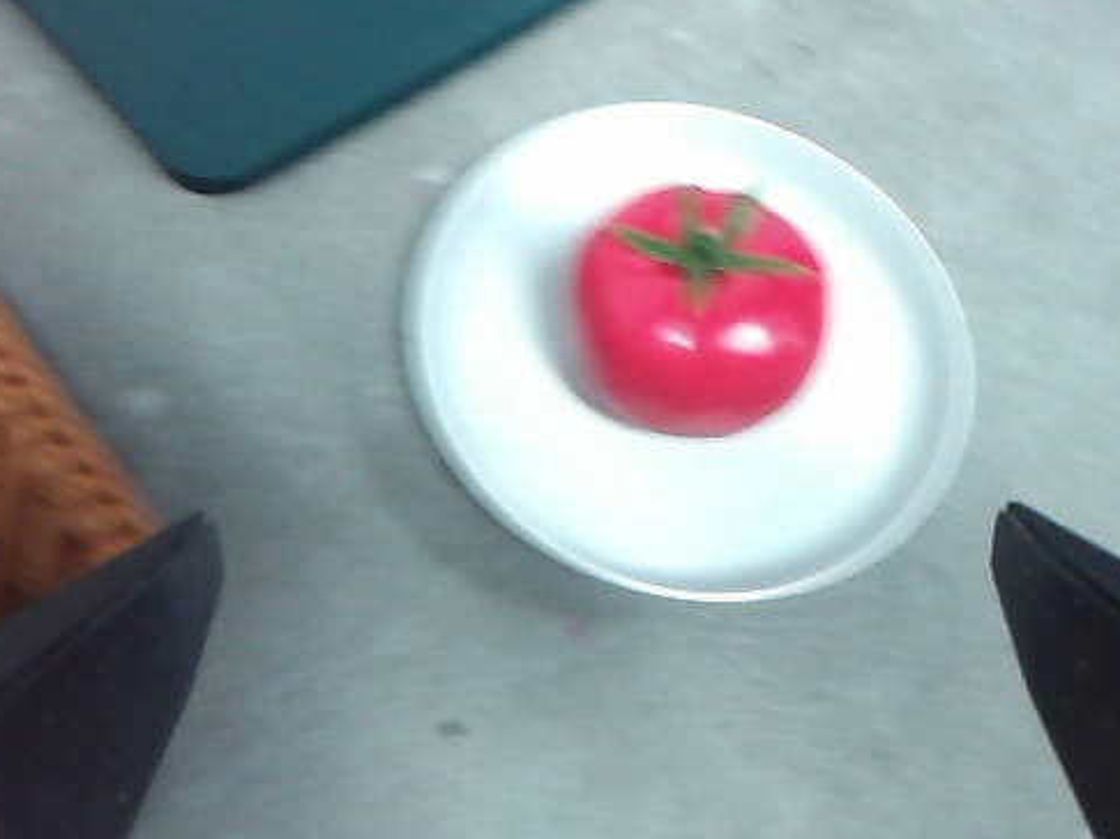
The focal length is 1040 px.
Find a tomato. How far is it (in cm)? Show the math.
Position in the image: (699, 286)
Edge pixels: (577, 311), (823, 311)
Apparent size = 823 − 577 = 246 px
Real size ≈ 7.2 cm
Distance = focal length × real size / apparent size = 1040 × 7.2 / 246 = 30.4 cm
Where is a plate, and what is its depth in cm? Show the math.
Position in the image: (770, 510)
Edge pixels: (403, 315), (973, 387)
Apparent size = √((973 − 403)² + (387 − 315)²) = 575 px
Real size ≈ 19.0 cm
Distance = focal length × real size / apparent size = 1040 × 19.0 / 575 = 34.4 cm
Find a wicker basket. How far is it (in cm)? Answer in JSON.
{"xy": [19, 499], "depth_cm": 25.4}
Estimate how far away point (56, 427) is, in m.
0.25
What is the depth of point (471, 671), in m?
0.30
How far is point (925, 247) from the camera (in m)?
0.37
